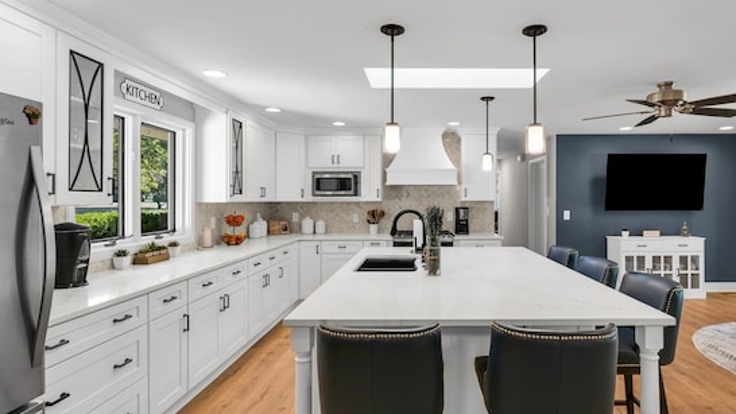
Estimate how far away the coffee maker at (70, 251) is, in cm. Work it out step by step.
Endpoints: (72, 222), (73, 287)
Physical size ≈ 34.9 cm
Size in pixels = √((73 − 72)² + (287 − 222)²) = 65 px
Focal length ≈ 440 px
Depth = focal length × physical size / size in pixels = 440 × 34.9 / 65 = 236.2 cm
